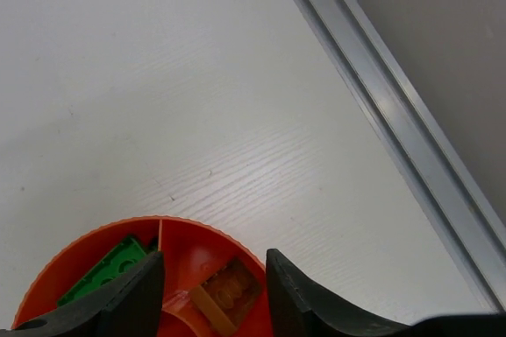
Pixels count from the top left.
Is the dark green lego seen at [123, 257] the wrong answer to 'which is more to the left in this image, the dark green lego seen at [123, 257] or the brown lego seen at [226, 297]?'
No.
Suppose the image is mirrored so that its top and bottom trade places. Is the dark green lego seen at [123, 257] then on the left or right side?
Left.
